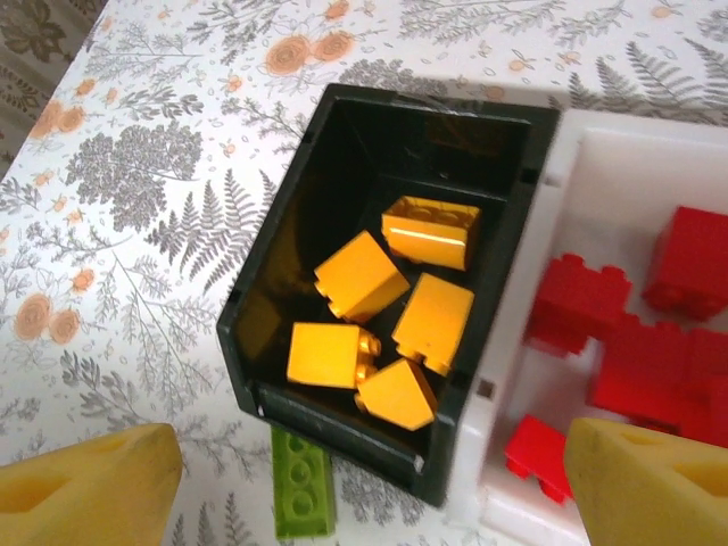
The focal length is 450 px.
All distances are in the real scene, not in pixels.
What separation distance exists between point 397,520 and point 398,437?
0.059 m

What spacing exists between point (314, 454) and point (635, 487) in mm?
199

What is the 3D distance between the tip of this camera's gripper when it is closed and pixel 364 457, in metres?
0.130

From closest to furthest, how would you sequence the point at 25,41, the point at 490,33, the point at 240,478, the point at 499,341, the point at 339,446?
1. the point at 499,341
2. the point at 339,446
3. the point at 240,478
4. the point at 490,33
5. the point at 25,41

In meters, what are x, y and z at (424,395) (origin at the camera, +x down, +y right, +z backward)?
(0.059, 0.028, -0.215)

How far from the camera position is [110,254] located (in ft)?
1.186

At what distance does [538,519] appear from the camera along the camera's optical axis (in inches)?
6.85

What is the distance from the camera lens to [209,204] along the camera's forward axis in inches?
13.53

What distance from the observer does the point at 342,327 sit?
0.780ft

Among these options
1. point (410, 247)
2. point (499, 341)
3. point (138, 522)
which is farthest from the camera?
point (410, 247)

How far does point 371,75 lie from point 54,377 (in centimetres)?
33.5

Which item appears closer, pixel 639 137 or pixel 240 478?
pixel 639 137

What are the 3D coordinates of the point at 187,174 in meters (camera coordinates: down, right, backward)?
(-0.080, -0.148, -0.362)

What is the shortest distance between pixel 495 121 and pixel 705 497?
17.1 centimetres

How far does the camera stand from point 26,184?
0.430 meters

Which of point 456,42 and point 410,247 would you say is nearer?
point 410,247

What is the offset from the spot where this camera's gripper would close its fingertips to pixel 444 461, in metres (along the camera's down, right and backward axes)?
(0.040, 0.029, -0.084)

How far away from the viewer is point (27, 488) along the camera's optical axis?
0.232 feet

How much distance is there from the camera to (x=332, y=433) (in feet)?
0.717

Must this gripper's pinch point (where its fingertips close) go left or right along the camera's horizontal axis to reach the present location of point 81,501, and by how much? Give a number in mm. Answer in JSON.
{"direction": "left", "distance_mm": 43}

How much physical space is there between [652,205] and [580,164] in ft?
0.156

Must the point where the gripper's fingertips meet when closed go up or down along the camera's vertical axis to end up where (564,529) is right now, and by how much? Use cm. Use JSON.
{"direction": "down", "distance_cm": 6.4}

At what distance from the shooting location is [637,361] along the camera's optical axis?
0.621 feet

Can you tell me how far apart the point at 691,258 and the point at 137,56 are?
49.3 cm

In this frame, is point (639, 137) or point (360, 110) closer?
point (639, 137)

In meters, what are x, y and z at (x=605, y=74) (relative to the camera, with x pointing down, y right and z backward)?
(-0.123, 0.148, -0.273)

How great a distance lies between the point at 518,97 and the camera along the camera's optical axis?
288 mm
